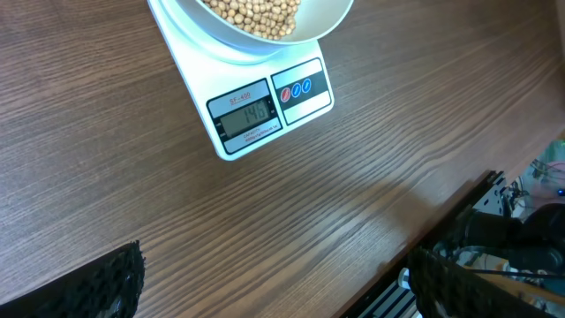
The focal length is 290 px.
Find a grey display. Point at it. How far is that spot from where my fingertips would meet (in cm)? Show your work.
Where the fingertips would meet: at (280, 261), depth: about 9.5 cm
Grey display: at (242, 119), depth: about 27.7 cm
Forward = object depth - fingertip depth = 27.7 - 9.5 = 18.2 cm
Right of the fingertips: about -3.9 cm
Down from the fingertips: about -7.3 cm
Straight-line distance = sqrt(forward^2 + right^2 + down^2) = sqrt(18.2^2 + (-3.9)^2 + (-7.3)^2) = 20.0 cm
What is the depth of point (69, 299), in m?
0.064
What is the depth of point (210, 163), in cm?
28.1
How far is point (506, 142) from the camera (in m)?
0.565
